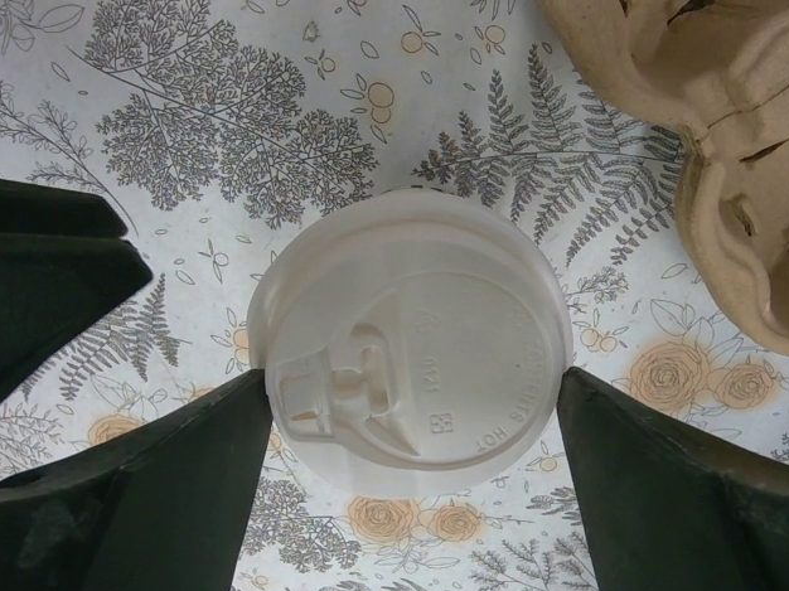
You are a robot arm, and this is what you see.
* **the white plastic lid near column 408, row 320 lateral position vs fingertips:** Left: 0.1 cm.
